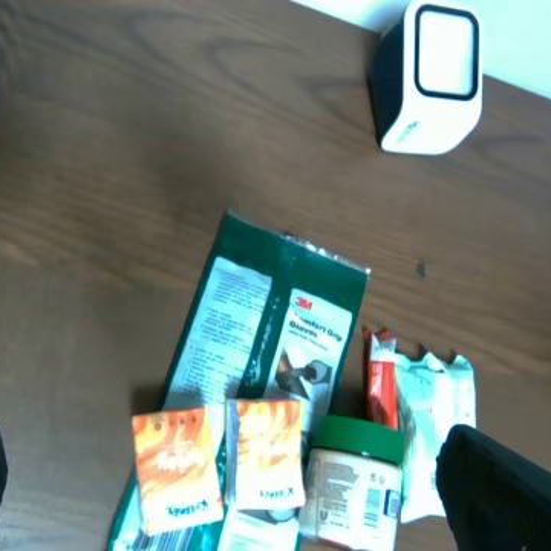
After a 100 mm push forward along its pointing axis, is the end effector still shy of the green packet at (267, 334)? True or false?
True.
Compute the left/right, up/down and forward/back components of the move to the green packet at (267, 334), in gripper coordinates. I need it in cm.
Right 3.9 cm, down 14.8 cm, forward 27.3 cm.
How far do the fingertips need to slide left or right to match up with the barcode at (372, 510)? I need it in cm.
Right 10.3 cm.
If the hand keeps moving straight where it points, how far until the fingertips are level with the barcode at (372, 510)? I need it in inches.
6.2 in.
